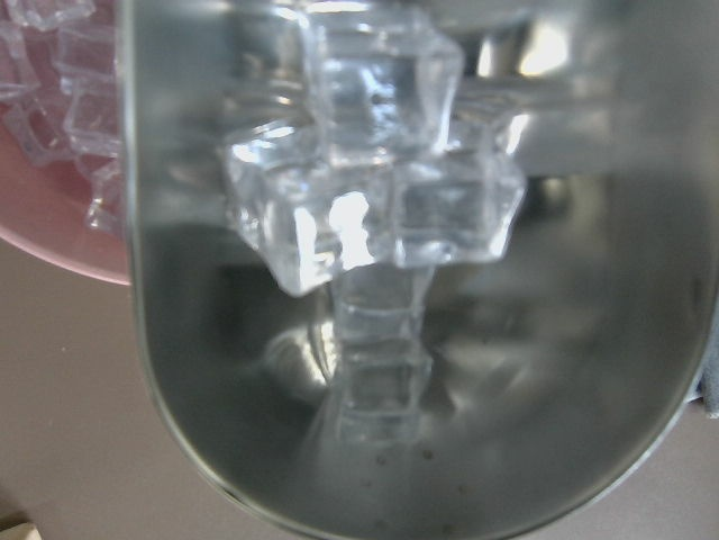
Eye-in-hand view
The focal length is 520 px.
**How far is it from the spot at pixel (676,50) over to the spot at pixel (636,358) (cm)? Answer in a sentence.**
The real-world distance between the spot at pixel (676,50) and the spot at pixel (636,358) is approximately 10.9 centimeters.

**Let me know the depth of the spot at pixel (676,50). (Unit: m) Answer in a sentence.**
The spot at pixel (676,50) has a depth from the camera of 0.178 meters.

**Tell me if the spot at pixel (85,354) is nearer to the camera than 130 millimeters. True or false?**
False

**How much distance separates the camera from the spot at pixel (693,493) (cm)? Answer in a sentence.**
Looking through the camera, the spot at pixel (693,493) is about 38.6 centimeters away.

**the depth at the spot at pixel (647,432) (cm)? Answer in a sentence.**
Looking through the camera, the spot at pixel (647,432) is about 17.9 centimeters away.

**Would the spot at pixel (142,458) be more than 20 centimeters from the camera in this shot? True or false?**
True

